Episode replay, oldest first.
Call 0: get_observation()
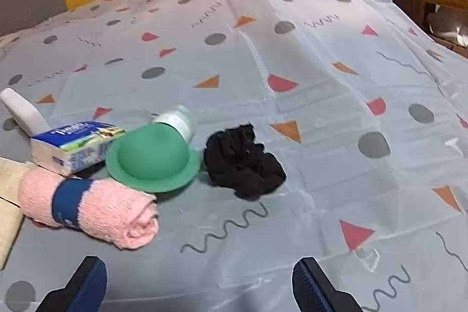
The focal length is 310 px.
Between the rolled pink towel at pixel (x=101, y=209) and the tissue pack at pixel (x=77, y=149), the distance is 5.9 centimetres.
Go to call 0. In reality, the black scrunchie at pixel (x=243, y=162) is 5.0 centimetres wide.
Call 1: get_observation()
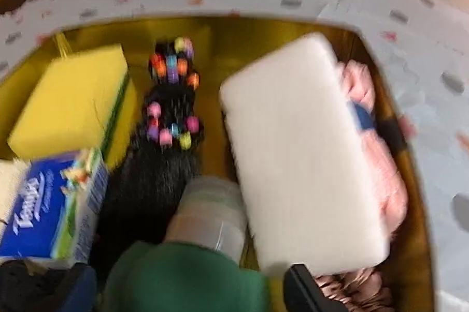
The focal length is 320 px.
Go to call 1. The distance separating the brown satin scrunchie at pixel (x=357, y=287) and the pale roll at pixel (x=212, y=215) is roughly 7.9 centimetres.
